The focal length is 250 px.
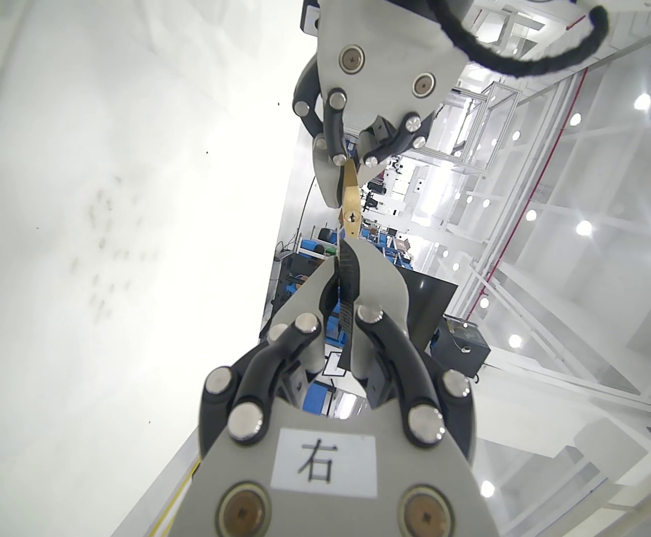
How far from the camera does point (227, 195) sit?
294 mm

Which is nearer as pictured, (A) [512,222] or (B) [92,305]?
(B) [92,305]

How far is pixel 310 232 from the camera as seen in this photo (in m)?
3.671

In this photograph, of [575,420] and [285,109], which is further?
[575,420]

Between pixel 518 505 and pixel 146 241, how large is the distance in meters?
8.459

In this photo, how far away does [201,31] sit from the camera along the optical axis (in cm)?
18.0

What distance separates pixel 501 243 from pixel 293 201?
6.618 m

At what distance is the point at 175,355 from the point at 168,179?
0.735ft

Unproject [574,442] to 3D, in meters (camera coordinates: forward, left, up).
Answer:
(2.767, -3.236, -2.374)

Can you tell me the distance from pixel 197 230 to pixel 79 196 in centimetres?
12.2

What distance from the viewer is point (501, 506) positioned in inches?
198.49

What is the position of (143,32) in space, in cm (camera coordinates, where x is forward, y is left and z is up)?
(14.1, 12.0, 15.0)

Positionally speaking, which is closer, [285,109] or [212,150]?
[212,150]

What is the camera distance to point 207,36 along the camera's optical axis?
18.7 cm

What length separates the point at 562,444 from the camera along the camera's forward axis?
278.5 cm

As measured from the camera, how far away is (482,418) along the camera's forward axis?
2.962 m

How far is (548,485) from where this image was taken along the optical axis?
4257mm
